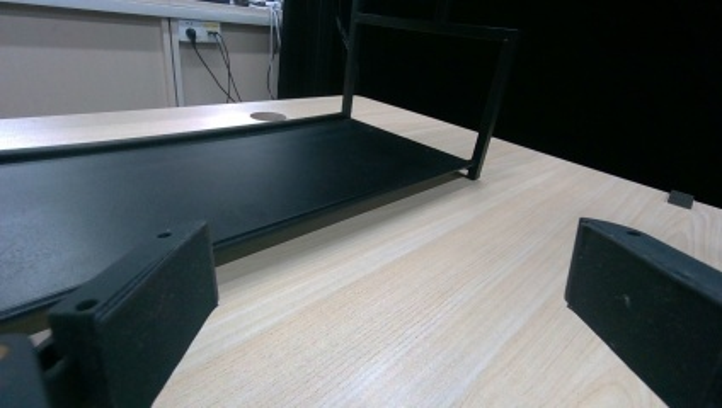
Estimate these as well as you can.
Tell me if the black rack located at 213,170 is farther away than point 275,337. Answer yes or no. yes
